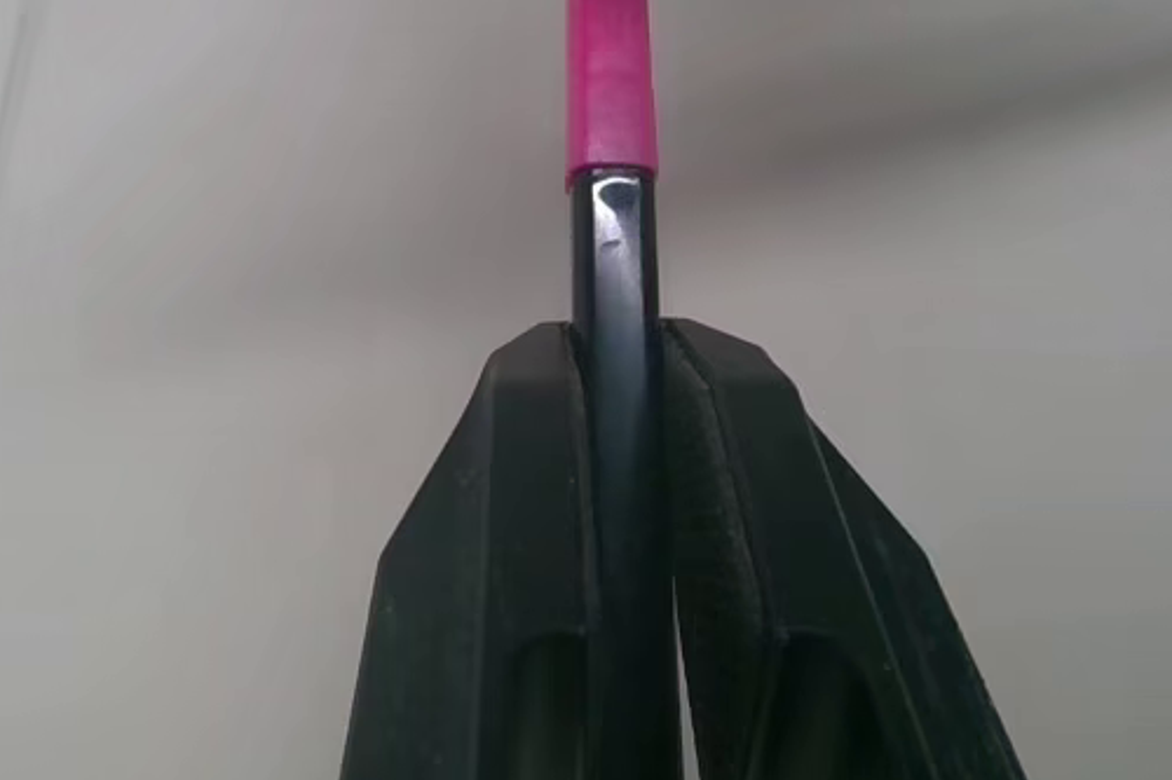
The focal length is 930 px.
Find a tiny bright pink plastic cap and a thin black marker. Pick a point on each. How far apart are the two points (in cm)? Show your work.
Tiny bright pink plastic cap: at (605, 57), depth ≈ 10.6 cm
Thin black marker: at (615, 240), depth ≈ 9.6 cm
Difference across the image ≈ 2.1 cm
Depth difference = 10.6 - 9.6 = 1.0 cm
Straight-line distance = sqrt(difference across the image^2 + depth difference^2) = sqrt(2.1^2 + 1.0^2) = 2.3 cm
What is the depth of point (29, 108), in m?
0.24
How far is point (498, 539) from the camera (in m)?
0.06
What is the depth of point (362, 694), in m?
0.06
